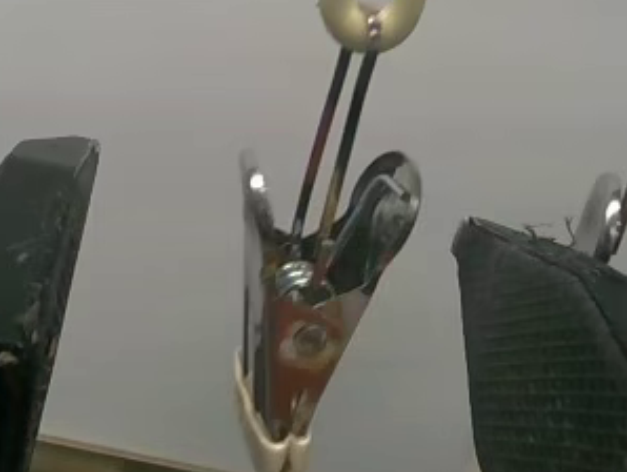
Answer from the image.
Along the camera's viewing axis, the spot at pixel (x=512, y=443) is 91mm out.
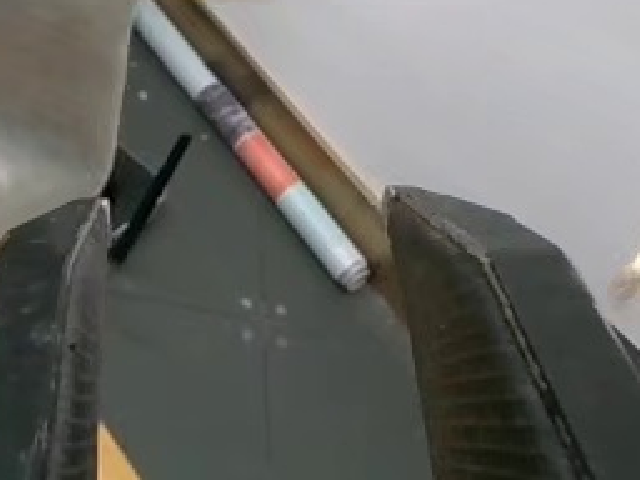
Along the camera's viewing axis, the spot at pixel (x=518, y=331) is 75mm out.
